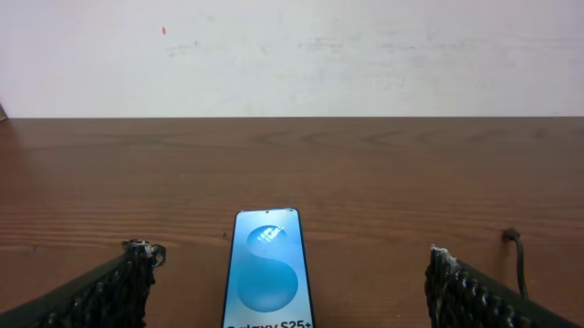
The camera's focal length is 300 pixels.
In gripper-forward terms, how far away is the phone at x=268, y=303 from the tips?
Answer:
10.4 centimeters
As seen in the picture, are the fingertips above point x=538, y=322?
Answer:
yes
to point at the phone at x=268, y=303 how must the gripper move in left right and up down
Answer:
left 2.1 centimeters; down 14.8 centimeters
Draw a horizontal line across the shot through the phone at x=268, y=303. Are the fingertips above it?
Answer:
yes
